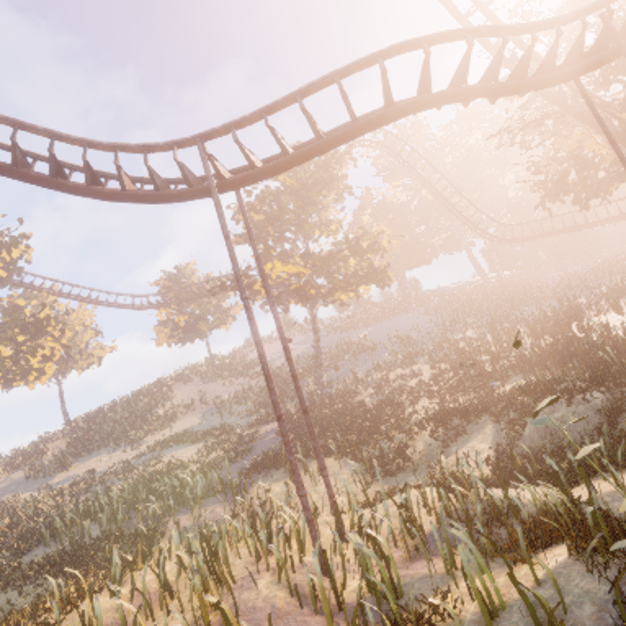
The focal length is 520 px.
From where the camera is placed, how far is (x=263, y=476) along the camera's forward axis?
21.3 m

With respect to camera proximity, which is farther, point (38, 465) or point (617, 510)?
point (38, 465)

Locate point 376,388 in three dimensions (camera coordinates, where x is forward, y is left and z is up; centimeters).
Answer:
(3122, -371, -410)

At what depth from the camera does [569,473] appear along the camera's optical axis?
1270 cm

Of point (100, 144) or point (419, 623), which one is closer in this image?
point (419, 623)

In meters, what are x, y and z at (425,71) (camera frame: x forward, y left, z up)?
(11.13, -2.56, 5.50)

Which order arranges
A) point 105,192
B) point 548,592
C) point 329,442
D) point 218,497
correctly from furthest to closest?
point 329,442
point 218,497
point 105,192
point 548,592

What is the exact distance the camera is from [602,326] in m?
23.0

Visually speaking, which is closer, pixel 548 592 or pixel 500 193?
pixel 548 592

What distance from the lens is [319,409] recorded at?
30.8 metres

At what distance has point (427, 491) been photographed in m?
13.6

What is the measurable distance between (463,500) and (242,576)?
4.99 metres

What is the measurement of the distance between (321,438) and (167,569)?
34.2 feet

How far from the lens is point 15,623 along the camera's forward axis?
12.5m

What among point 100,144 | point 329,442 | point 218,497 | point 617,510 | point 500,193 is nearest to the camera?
point 617,510

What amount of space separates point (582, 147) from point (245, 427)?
2432 cm

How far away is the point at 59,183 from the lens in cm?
1282

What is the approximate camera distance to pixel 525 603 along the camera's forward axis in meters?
6.65

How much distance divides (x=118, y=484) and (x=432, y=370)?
1807 cm

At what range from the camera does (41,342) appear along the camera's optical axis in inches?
1483

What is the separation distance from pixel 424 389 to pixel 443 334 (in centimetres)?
1512

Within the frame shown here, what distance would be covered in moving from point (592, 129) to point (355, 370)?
23573mm

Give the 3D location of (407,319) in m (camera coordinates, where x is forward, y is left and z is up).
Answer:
(57.11, -10.27, -0.33)
